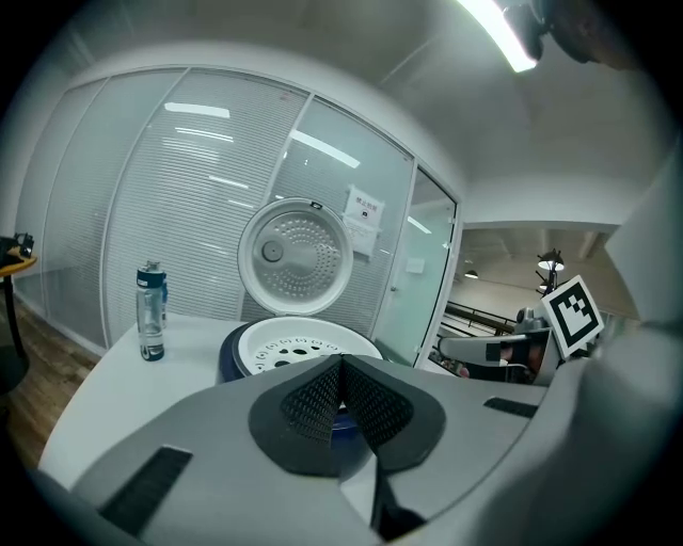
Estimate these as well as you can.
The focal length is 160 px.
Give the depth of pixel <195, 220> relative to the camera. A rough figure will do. 0.73 m
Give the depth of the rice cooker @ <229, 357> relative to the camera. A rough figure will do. 0.17 m
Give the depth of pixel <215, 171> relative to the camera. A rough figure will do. 0.72 m
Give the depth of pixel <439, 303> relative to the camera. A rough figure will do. 1.79 m
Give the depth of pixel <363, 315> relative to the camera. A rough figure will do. 1.34 m
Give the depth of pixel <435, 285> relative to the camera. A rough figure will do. 1.86 m
